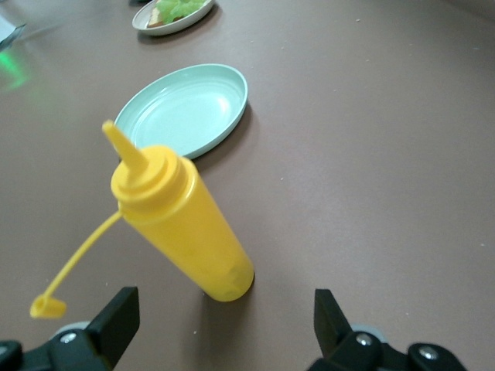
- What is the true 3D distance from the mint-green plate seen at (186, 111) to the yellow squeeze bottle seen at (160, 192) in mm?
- 310 mm
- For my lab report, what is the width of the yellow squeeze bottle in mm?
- 44 mm
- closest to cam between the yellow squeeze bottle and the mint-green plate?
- The yellow squeeze bottle
